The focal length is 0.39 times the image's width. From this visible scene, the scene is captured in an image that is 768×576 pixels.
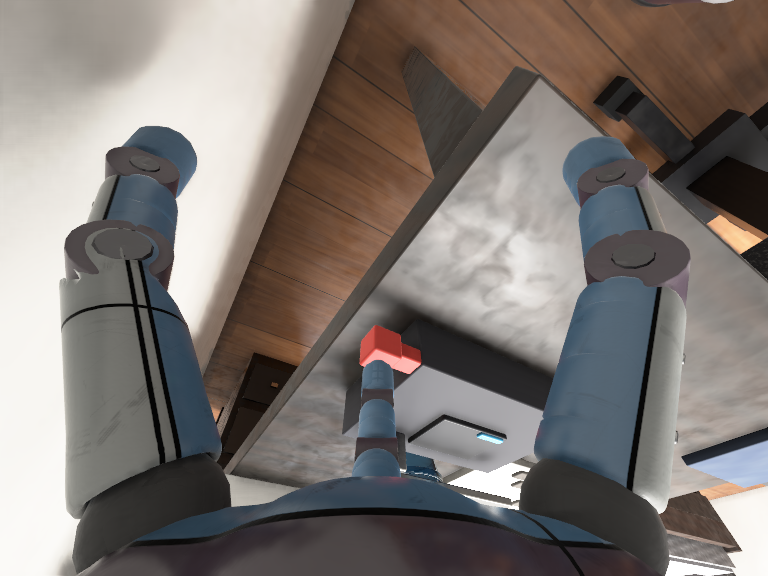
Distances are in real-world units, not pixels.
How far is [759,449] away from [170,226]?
2.289ft

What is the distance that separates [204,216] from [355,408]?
0.235 m

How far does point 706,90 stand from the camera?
2.682 ft

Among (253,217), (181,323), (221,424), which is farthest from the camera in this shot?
(221,424)

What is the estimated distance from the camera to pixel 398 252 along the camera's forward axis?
0.239 m

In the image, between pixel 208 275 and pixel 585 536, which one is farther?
pixel 208 275

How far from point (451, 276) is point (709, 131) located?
1.010 meters

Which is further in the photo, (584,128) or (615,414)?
(584,128)

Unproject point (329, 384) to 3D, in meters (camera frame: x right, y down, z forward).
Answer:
(-0.060, 0.107, 0.348)

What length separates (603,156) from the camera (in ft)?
0.305

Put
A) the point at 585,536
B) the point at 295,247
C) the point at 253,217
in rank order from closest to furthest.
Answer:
the point at 585,536
the point at 253,217
the point at 295,247

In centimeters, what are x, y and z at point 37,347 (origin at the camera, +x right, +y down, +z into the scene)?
(-14.7, 2.5, 13.4)

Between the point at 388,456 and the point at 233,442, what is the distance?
1.345m

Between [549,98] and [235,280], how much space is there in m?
0.950

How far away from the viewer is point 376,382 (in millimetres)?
170

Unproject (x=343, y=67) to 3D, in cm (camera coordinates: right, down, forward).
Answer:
(-10.1, -55.0, 78.6)

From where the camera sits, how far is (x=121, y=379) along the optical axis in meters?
0.050

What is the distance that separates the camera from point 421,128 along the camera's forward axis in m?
0.373

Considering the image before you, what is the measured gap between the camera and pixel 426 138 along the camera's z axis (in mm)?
336

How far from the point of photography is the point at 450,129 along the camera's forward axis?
28.0 cm

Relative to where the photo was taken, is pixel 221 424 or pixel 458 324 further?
pixel 221 424

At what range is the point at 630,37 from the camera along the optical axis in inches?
29.43

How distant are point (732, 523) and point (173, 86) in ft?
15.439
